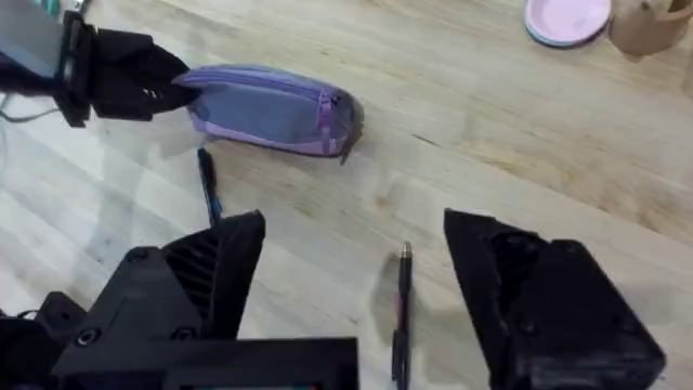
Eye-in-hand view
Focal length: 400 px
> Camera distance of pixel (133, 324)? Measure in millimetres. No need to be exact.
approximately 112 mm
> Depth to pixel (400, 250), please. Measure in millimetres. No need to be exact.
approximately 423 mm
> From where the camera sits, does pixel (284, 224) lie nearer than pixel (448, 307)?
no
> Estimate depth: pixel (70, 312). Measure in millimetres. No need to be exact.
approximately 510 mm
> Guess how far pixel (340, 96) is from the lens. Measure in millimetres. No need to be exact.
approximately 409 mm
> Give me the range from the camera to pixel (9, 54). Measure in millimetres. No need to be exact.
approximately 343 mm
